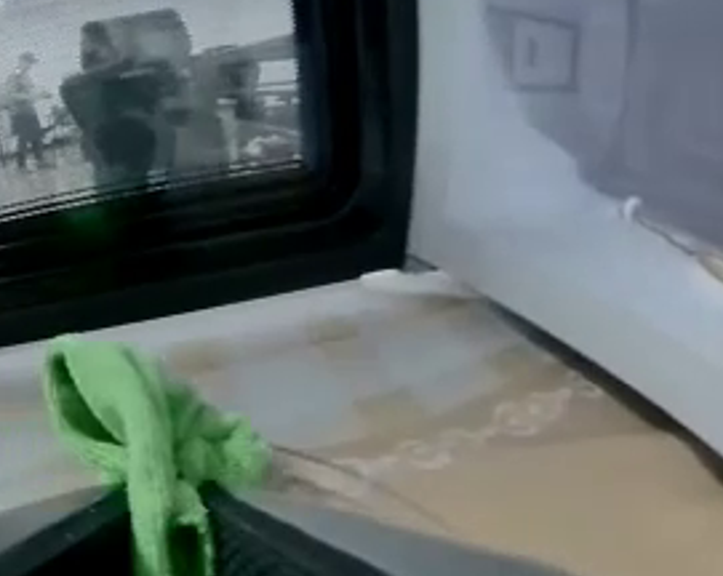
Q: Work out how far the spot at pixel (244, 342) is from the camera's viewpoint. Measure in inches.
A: Approximately 8.0in.
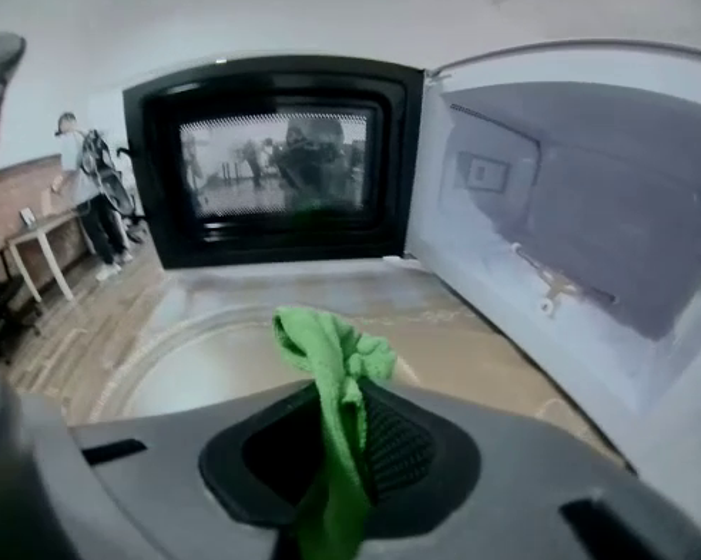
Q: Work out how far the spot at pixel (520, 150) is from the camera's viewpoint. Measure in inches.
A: Approximately 10.5in.
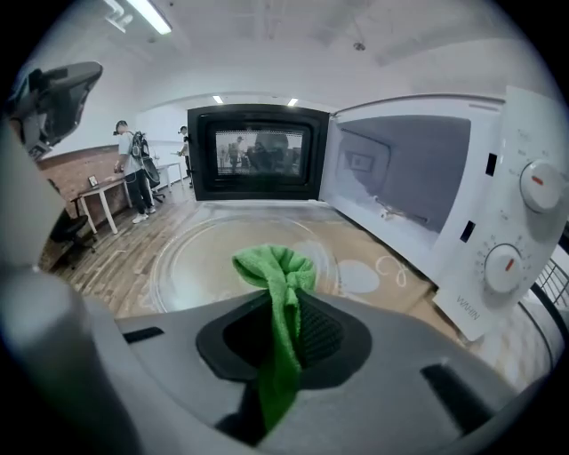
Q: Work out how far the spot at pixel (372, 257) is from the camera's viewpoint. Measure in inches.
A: Approximately 7.6in.
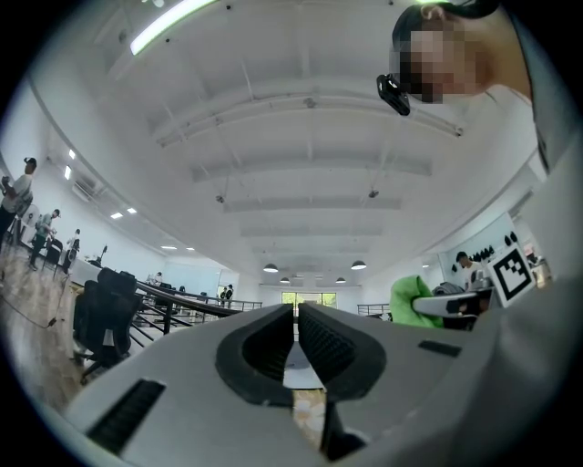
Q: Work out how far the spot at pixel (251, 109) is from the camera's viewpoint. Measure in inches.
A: Approximately 62.4in.
